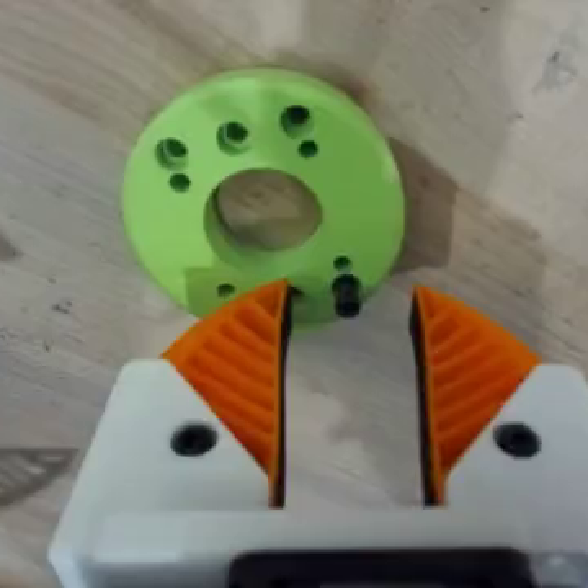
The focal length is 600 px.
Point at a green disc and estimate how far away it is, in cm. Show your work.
Location: (262, 120)
Edges: (125, 183), (402, 204)
Size in pixels = sqrt((402 - 125)**2 + (204 - 183)**2) = 278 px
True size ~ 8.4 cm
Depth = focal length * true size / size in pixels = 600 * 8.4 / 278 = 18.1 cm
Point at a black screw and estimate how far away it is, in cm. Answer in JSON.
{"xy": [193, 440], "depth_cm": 12.1}
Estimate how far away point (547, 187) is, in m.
0.203
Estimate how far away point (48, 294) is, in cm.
22.0
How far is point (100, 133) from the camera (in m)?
0.190
